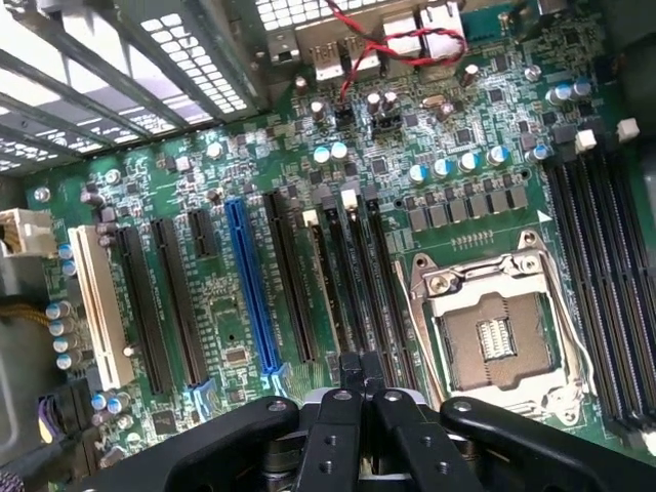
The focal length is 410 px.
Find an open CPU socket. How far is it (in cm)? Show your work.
Position in the image: (492, 343)
Edge pixels: (435, 357), (569, 317)
Apparent span = √((569 - 435)² + (357 - 317)²) = 140 px
Actual span ≈ 7.1 cm
Distance = focal length · actual span / apparent span = 410 · 7.1 / 140 = 20.8 cm
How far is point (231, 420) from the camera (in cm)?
9.5
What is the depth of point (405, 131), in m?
0.210
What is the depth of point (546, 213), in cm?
20.5
